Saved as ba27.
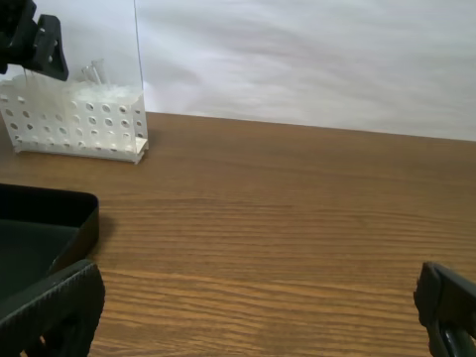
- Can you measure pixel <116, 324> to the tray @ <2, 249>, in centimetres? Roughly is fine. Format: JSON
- {"value_cm": 15}
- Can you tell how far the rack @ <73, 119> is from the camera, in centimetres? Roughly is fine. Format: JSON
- {"value_cm": 45}
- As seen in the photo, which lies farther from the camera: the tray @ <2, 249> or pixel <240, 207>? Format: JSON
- {"value": "pixel <240, 207>"}
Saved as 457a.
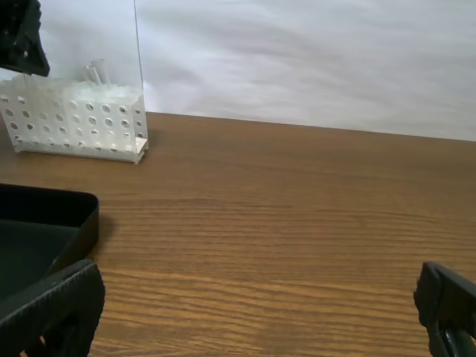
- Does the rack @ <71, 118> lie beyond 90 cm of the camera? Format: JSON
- {"value": false}
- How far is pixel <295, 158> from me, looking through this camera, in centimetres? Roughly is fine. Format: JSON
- {"value_cm": 52}
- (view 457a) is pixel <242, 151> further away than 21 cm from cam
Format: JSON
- {"value": true}
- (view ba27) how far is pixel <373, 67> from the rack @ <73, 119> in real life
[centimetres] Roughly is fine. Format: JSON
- {"value_cm": 48}
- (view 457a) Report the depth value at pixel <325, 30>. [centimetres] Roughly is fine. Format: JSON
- {"value_cm": 53}
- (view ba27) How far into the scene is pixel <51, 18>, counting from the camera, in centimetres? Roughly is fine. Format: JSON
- {"value_cm": 38}
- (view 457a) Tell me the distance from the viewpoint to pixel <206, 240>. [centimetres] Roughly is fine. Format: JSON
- {"value_cm": 35}
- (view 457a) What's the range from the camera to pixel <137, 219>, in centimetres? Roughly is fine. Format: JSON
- {"value_cm": 37}
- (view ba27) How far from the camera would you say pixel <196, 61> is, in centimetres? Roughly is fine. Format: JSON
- {"value_cm": 58}
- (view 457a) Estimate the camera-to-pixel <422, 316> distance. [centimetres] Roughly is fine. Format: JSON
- {"value_cm": 9}
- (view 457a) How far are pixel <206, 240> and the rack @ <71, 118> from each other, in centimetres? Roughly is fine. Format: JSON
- {"value_cm": 26}
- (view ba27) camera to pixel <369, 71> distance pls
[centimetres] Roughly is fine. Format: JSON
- {"value_cm": 56}
